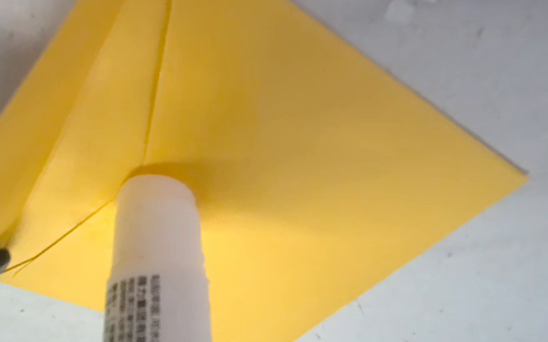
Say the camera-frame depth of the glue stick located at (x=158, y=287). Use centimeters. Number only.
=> 8.7
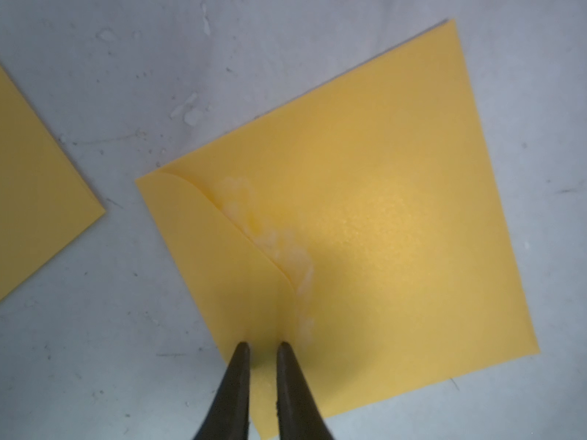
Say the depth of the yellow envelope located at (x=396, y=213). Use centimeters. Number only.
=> 8.9
